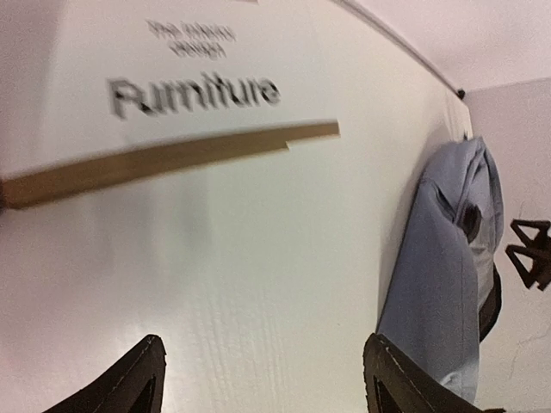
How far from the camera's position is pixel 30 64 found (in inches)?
2.59

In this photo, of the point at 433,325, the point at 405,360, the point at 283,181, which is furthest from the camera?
the point at 433,325

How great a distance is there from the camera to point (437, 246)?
0.257 metres

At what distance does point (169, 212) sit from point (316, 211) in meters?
0.106

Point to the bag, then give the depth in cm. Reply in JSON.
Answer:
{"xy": [448, 275], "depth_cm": 23.6}

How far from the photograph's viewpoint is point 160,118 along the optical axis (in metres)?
0.095

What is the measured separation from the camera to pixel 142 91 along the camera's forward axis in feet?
0.297

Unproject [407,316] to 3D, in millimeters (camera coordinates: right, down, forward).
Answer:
(135, 112, 248)

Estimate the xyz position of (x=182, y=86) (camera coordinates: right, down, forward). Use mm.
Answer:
(-32, -42, 100)

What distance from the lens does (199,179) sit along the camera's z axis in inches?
5.95

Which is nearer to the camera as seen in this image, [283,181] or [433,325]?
[283,181]

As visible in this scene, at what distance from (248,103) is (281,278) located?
0.113m

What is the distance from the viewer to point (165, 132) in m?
0.096

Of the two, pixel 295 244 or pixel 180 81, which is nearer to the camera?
pixel 180 81

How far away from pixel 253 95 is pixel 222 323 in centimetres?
12.1

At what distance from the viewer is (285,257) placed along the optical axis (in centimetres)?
18.7

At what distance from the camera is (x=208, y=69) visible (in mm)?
107

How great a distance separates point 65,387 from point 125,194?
0.102 metres
